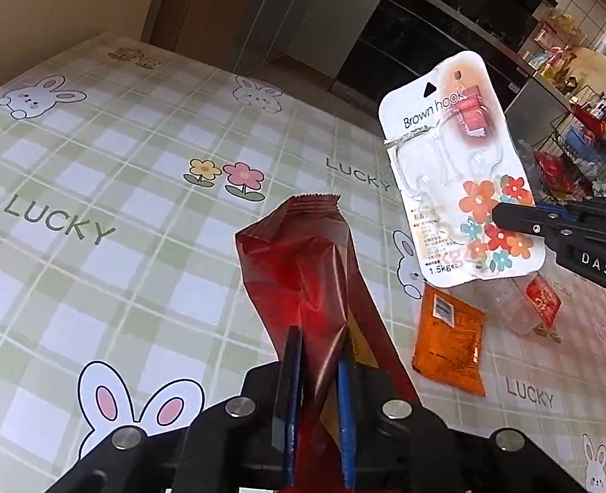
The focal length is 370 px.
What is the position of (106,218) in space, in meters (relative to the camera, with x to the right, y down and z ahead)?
(-0.151, -0.021, 0.256)

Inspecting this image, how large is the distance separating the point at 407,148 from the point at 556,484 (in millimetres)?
265

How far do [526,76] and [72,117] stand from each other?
2.096 m

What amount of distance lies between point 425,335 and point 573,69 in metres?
2.410

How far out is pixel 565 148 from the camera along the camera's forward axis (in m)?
1.347

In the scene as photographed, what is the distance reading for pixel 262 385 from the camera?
3.45 inches

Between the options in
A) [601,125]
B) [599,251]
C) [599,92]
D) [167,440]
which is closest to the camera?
[167,440]

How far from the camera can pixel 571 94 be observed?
1.621 m

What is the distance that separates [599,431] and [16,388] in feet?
1.999

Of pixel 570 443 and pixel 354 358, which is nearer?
pixel 354 358

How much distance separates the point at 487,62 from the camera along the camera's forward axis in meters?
1.645

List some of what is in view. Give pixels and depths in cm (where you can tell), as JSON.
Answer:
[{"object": "orange packet", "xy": [449, 344], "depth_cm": 30.7}, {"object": "red wrapper", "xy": [313, 274]}]

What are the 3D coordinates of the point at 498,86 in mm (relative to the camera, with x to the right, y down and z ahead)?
(1069, -875, 1699)

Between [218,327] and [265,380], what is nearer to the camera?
[265,380]

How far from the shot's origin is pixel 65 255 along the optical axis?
0.220 metres

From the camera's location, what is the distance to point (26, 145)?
259 millimetres

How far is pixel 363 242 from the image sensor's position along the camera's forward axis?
1.215 ft

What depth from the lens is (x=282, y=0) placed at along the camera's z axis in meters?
1.290
